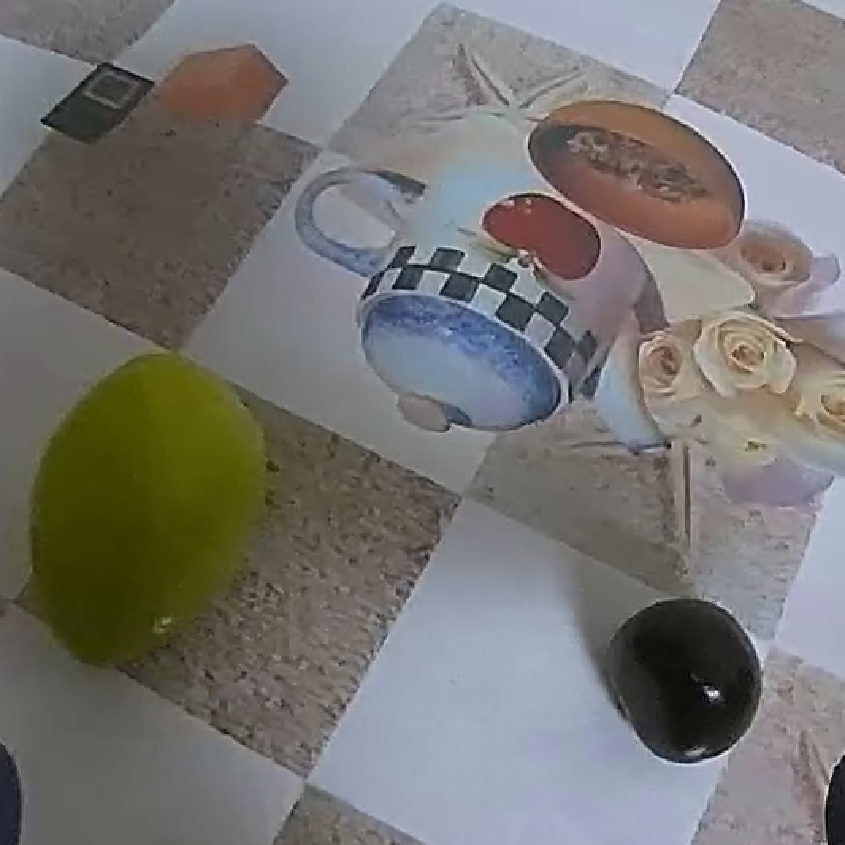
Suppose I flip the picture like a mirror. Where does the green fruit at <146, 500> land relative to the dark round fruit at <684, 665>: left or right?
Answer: right
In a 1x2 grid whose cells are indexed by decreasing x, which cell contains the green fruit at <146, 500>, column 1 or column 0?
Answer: column 1
